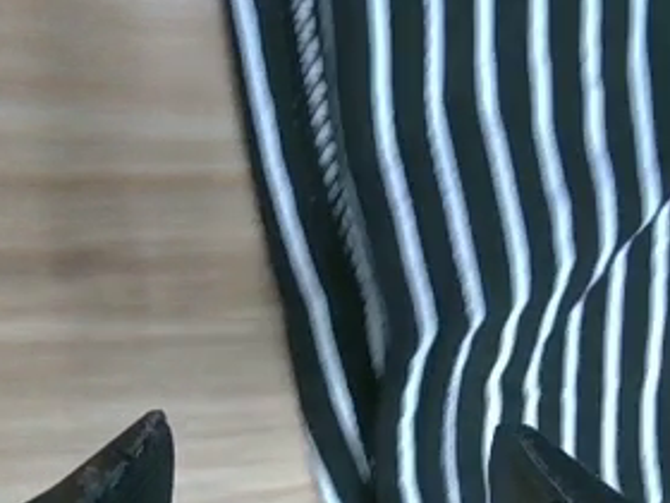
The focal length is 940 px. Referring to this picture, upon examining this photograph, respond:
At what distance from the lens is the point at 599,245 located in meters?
0.179

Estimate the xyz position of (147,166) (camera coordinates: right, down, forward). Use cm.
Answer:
(-3.0, -1.3, 15.2)

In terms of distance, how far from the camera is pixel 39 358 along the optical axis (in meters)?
0.157

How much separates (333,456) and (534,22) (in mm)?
87

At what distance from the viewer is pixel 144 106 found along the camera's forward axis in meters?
0.149

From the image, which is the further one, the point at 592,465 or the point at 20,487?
the point at 592,465

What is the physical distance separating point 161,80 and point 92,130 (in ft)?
0.043

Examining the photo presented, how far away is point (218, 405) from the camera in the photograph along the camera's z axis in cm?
17.0

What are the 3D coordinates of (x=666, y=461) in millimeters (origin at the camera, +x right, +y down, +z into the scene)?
(74, 47, 205)

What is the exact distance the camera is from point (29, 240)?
150 mm

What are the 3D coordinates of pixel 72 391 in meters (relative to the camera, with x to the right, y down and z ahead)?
(-0.045, 0.024, 0.161)

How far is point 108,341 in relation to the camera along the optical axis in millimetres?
160

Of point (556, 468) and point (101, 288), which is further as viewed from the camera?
point (101, 288)

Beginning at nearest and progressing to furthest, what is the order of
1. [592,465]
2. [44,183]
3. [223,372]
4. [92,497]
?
[92,497] < [44,183] < [223,372] < [592,465]

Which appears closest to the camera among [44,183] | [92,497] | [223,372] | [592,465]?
[92,497]

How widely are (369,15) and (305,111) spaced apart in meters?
0.018

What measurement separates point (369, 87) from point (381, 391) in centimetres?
5.7

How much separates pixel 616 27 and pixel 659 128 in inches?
0.85

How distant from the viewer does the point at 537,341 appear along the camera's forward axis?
183 millimetres

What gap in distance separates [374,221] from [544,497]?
0.067 meters

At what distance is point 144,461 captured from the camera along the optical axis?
12.5 cm

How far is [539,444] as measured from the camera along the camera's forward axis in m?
0.131
